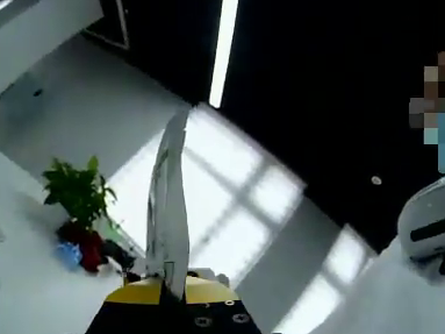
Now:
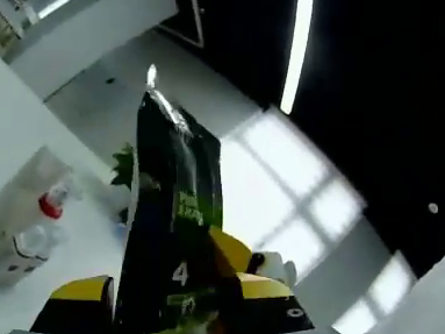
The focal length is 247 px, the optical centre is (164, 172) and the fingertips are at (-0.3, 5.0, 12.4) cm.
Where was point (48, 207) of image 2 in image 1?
out of view
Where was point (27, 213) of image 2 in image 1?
out of view
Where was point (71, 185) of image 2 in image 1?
out of view
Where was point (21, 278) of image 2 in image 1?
out of view
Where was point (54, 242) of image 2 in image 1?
out of view
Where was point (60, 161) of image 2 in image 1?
out of view
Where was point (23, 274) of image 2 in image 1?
out of view
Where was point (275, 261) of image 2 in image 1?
[204, 277]
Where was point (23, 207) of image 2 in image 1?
out of view
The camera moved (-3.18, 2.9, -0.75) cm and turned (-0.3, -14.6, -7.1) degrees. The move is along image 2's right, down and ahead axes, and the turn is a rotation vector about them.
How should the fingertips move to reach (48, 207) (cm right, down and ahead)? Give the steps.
In image 1: out of view, so can't triangulate
Depth ≈ 28.9 cm
Right of the camera ≈ -14.9 cm
Down from the camera ≈ 4.5 cm
Offset = (right, down, depth) - fingertips = (-14.9, 4.5, 28.9) - (-0.3, 5.0, 12.4) = (-14.6, -0.5, 16.5) cm
Between the fingers? no
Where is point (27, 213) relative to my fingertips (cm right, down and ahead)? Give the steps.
In image 1: out of view, so can't triangulate
Depth ≈ 27.6 cm
Right of the camera ≈ -17.5 cm
Down from the camera ≈ 5.2 cm
Offset = (right, down, depth) - fingertips = (-17.5, 5.2, 27.6) - (-0.3, 5.0, 12.4) = (-17.2, 0.2, 15.2) cm
Between the fingers? no
